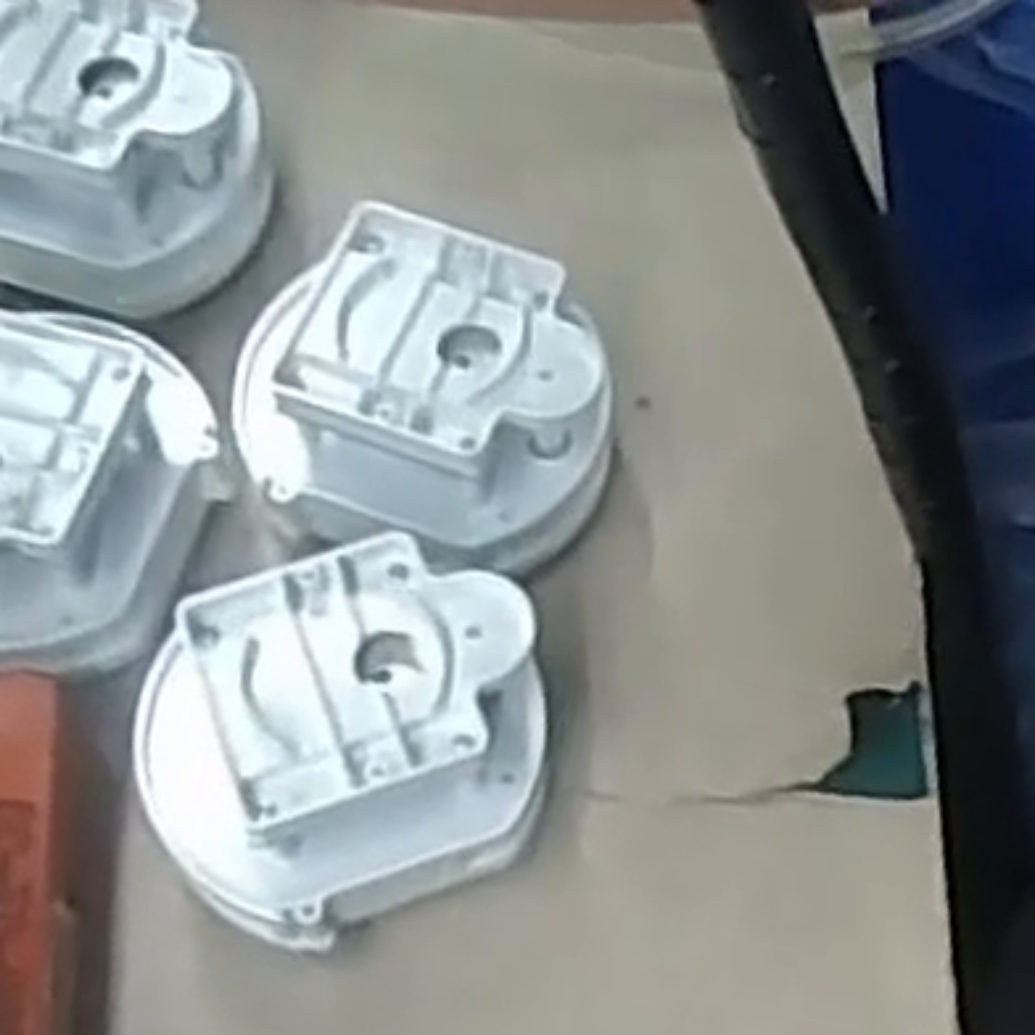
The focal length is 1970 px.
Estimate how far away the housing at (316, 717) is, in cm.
34.8
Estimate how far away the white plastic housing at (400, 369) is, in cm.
37.6
